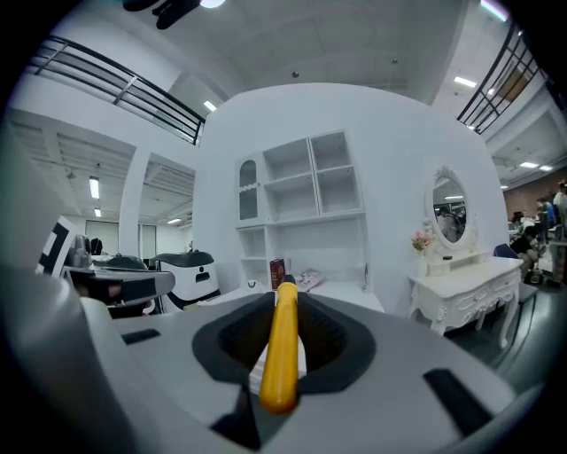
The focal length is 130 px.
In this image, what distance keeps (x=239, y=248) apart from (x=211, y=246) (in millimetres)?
790

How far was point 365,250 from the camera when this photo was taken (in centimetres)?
85.1

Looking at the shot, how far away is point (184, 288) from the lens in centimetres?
92.6

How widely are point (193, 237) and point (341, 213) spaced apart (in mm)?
2042

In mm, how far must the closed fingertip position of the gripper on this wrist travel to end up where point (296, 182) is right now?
1014

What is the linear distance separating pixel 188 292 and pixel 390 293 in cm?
167.6

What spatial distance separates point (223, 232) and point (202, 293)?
72.2cm

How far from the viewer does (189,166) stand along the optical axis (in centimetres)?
176.9

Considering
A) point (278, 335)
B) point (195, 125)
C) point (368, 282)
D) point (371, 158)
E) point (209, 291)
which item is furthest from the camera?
point (195, 125)

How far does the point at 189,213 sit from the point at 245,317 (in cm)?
583.0

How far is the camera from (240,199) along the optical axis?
110.2 centimetres

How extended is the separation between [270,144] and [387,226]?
138.0 centimetres

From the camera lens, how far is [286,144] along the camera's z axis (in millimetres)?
986

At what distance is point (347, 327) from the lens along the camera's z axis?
0.054 m

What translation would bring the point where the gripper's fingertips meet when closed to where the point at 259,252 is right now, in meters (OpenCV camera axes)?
(-0.270, 0.187, 1.170)

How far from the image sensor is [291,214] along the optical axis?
118.0 cm

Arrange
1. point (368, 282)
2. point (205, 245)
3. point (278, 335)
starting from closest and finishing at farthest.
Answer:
point (278, 335) < point (368, 282) < point (205, 245)

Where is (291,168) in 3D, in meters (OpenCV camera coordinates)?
(0.042, -0.558, 1.205)

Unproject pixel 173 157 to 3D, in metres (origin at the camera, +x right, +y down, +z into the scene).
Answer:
(-1.707, -1.052, 1.499)

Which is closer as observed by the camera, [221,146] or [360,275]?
[360,275]

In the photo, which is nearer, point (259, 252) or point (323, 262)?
point (323, 262)

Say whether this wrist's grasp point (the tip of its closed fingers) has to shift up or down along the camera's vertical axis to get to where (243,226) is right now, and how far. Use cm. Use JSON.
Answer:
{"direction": "up", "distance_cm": 6.3}

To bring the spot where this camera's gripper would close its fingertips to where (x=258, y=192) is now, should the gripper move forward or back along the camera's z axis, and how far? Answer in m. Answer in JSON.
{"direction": "forward", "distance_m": 0.927}

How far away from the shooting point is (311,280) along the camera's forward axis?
92.1cm

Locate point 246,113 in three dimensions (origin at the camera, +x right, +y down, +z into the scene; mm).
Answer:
(-592, -1664, 1545)

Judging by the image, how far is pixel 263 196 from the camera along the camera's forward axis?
1017 mm

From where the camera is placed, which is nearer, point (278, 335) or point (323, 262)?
point (278, 335)
